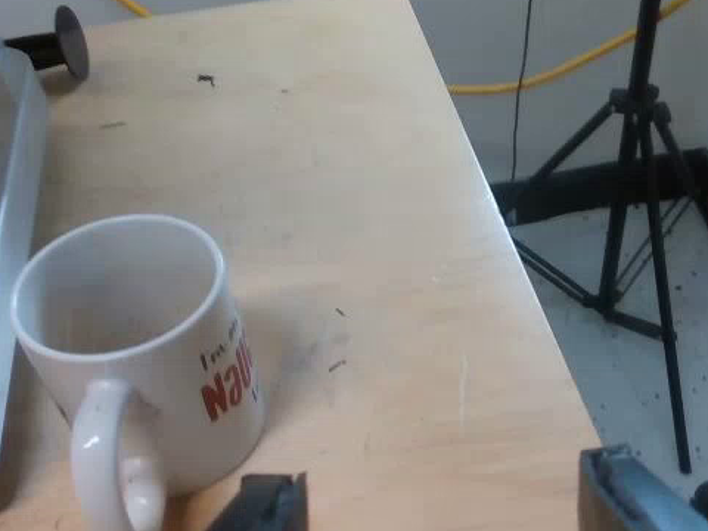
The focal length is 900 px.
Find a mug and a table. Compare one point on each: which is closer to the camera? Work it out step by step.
Mug: pixel (132, 353), depth: about 32.8 cm
Table: pixel (382, 250), depth: about 50.6 cm
Depths: 32.8 < 50.6
Answer: mug
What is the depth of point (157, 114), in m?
0.611
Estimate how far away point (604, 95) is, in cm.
146.7
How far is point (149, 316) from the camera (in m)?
0.417
